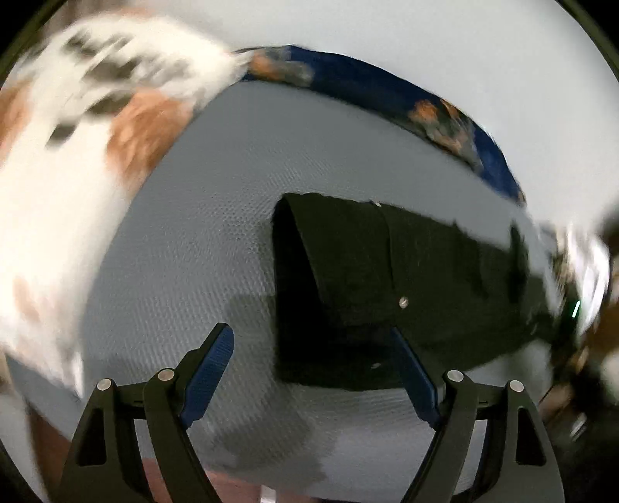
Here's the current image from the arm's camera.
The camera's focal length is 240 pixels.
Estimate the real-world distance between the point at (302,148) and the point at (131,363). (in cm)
Approx. 33.8 centimeters
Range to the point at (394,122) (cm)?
Approx. 49.3 centimeters
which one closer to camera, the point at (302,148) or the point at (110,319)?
The point at (110,319)
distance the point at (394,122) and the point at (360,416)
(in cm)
Approx. 60.3 centimeters
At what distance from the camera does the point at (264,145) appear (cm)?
Approx. 30.4 centimeters
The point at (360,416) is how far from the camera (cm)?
Approx. 18.0 centimeters
